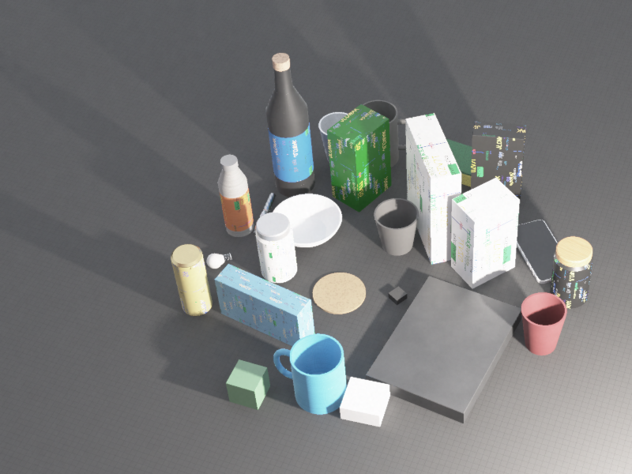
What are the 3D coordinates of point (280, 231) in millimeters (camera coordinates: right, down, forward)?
(-61, -9, 2023)

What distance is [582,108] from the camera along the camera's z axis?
7.780ft

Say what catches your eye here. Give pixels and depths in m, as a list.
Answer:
- box (484, 232): 1.979 m
- mug (316, 362): 1.939 m

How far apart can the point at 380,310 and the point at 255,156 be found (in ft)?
1.55

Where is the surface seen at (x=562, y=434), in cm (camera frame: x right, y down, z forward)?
(38.2, 30.7, 184.6)

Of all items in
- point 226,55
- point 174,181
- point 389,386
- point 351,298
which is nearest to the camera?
point 389,386

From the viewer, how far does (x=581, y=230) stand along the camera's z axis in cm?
214.3

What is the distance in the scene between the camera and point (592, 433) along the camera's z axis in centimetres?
184.4

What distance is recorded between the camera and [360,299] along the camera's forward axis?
206.1 centimetres

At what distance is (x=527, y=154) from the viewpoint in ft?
7.52

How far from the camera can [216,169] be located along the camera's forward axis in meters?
2.33

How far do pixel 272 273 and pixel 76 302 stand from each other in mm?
355

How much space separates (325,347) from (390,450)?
19.5 cm

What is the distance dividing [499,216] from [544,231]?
195 millimetres

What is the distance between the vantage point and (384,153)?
7.159ft

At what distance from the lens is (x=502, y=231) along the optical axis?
2.00 metres

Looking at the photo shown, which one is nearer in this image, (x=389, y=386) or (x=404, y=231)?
(x=389, y=386)

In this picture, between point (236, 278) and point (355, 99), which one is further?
point (355, 99)
